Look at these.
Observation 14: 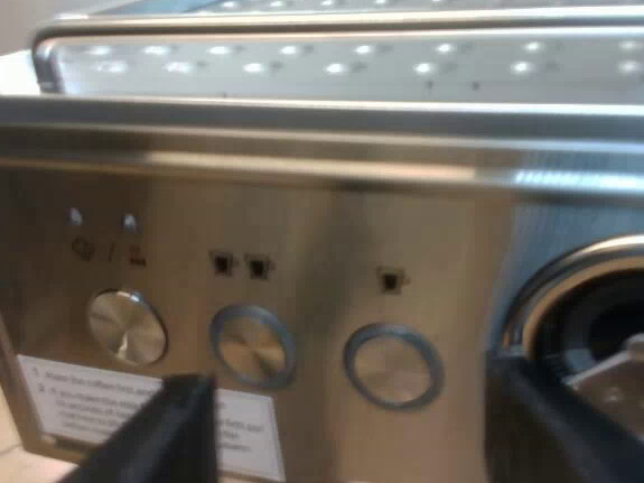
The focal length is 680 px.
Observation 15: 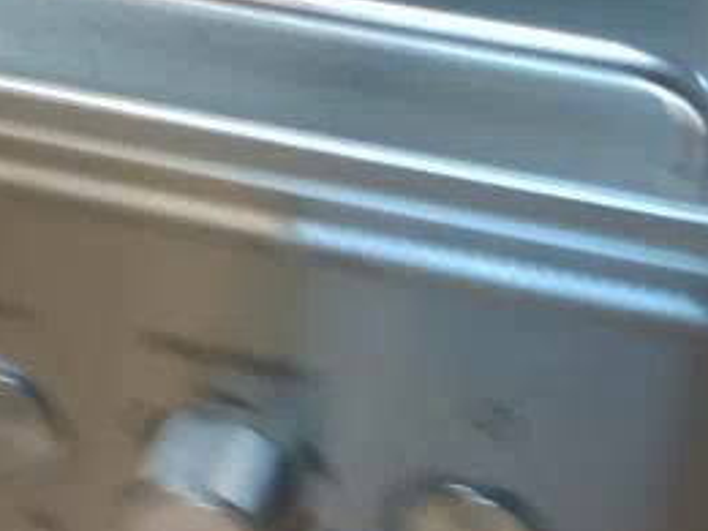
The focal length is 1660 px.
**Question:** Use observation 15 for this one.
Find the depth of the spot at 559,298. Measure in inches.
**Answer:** 7.1 in

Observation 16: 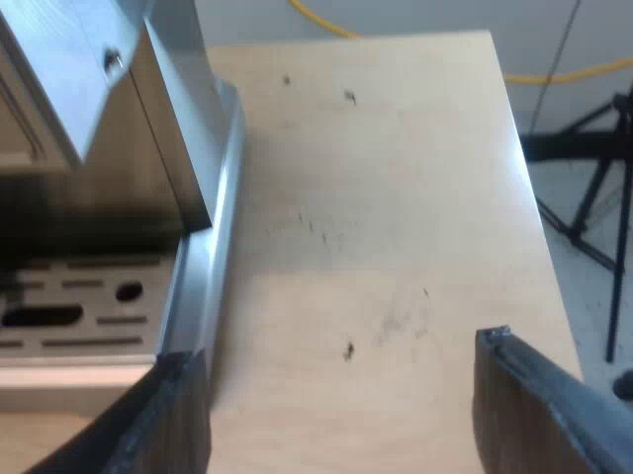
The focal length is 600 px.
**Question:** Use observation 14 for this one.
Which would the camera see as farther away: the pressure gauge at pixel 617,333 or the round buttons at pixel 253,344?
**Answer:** the round buttons

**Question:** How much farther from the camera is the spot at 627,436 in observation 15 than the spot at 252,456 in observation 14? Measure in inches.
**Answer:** 1.4 in

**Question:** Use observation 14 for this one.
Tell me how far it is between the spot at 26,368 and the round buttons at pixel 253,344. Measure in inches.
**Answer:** 2.6 in

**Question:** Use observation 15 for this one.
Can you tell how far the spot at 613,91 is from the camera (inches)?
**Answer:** 7.6 in

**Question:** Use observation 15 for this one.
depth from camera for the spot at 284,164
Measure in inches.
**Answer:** 7.2 in

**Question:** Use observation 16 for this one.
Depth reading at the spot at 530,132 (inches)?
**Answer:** 47.7 in

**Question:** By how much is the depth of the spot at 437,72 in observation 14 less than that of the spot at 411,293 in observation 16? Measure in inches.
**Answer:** 13.7 in

